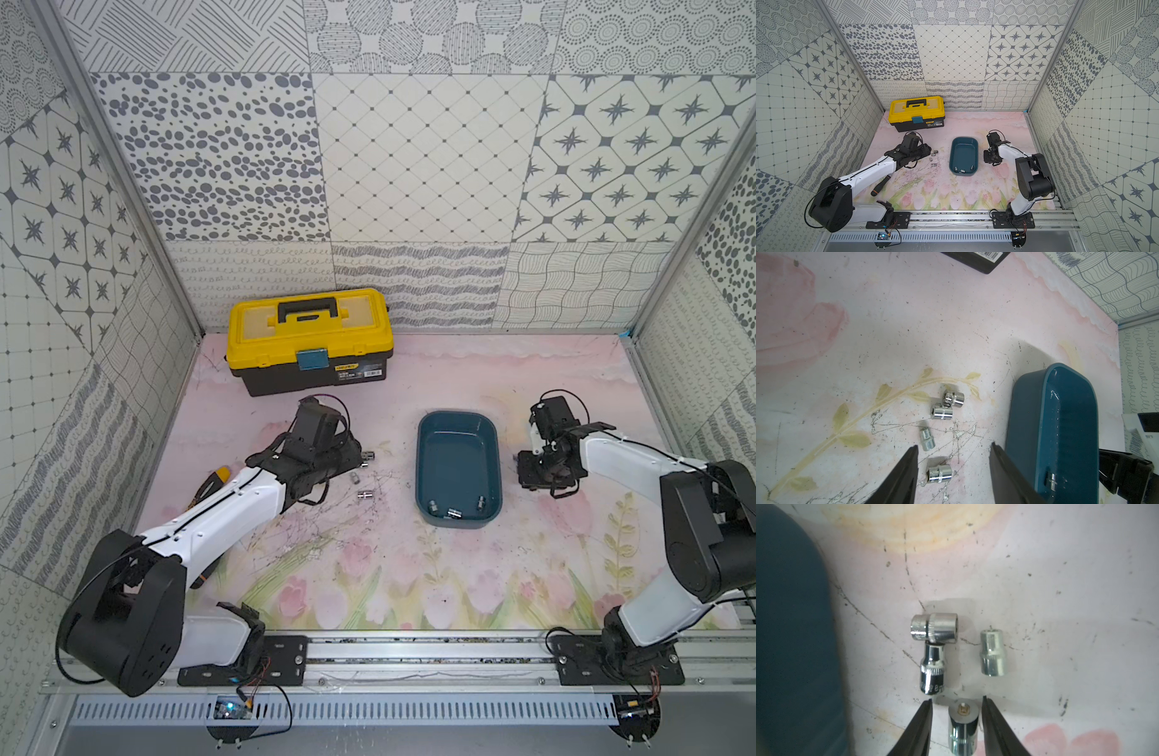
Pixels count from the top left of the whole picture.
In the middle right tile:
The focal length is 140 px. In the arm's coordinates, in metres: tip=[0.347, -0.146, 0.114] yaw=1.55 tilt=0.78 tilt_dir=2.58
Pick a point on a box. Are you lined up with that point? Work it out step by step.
Box: at (1028, 426)
Where the gripper would land if lowered straight down: (922, 431)
Gap right in the image ≈ 0.146 m
Gap up in the image ≈ -0.001 m
Image right, in the arm's axes = (cos(yaw), sin(yaw)) = (cos(1.55), sin(1.55)) = (0.021, 1.000)
Image up, in the arm's axes = (-sin(yaw), cos(yaw)) = (-1.000, 0.021)
Move = gap right * image right + gap up * image up = 0.146 * (0.021, 1.000) + (-0.001) * (-1.000, 0.021) = (0.004, 0.146) m
New position = tip + move = (0.347, -0.146) + (0.004, 0.146) = (0.351, 0.000) m
Distance to move = sqrt(0.004^2 + 0.146^2) = 0.146 m
Lined up (within 0.02 m)? 0.146 >= 0.02, so no
